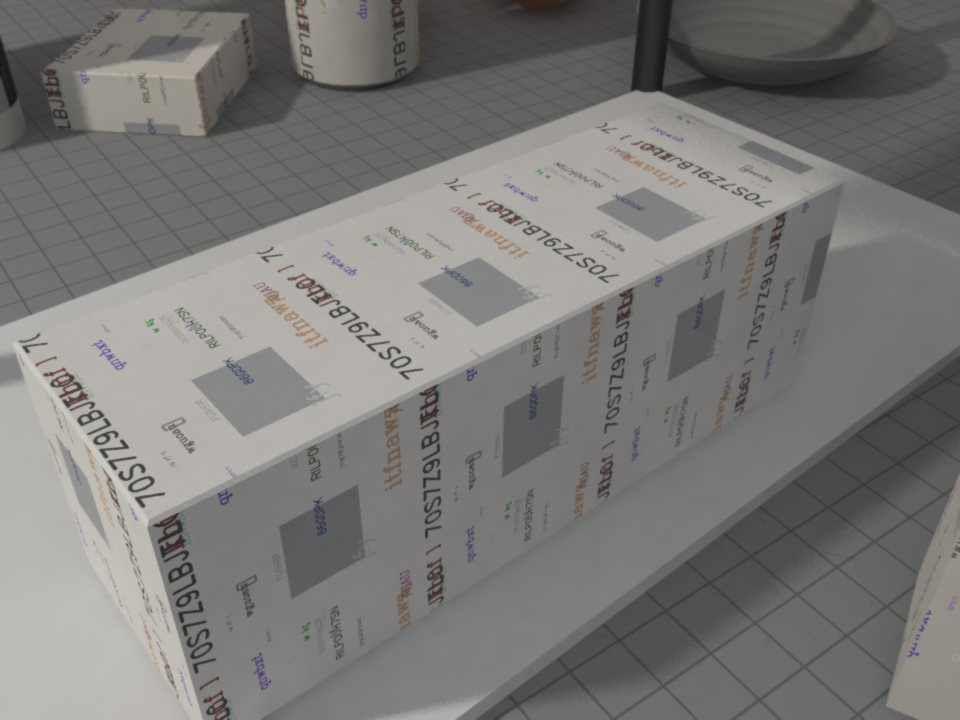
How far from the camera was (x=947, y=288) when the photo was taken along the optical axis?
1.160 ft

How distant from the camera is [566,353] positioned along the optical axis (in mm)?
224

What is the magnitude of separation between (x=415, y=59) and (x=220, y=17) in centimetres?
10.0

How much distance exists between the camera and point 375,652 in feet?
0.761

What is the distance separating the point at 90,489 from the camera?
0.666 feet

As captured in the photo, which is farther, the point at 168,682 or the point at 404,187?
the point at 404,187

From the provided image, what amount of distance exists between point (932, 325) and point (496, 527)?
7.22 inches

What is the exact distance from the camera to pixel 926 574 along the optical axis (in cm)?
23.5

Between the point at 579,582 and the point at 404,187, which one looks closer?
the point at 579,582

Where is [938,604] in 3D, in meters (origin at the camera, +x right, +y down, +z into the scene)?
(0.094, 0.050, 0.204)

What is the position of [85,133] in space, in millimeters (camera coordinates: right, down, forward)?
(-183, -105, 463)

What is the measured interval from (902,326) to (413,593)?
7.85 inches

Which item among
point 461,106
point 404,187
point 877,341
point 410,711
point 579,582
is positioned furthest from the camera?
point 461,106

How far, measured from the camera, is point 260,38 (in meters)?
0.561

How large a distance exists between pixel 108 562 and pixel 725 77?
390 mm

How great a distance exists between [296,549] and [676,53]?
1.253 ft

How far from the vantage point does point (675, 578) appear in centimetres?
25.7

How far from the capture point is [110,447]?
0.184 metres

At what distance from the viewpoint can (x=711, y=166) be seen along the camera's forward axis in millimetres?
274

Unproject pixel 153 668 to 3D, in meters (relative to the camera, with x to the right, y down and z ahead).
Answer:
(-0.075, 0.070, 0.228)

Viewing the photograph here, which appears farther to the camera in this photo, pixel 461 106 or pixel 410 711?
pixel 461 106

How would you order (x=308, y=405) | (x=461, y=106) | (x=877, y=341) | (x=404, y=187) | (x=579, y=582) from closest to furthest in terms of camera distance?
(x=308, y=405), (x=579, y=582), (x=877, y=341), (x=404, y=187), (x=461, y=106)

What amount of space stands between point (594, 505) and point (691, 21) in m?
0.381
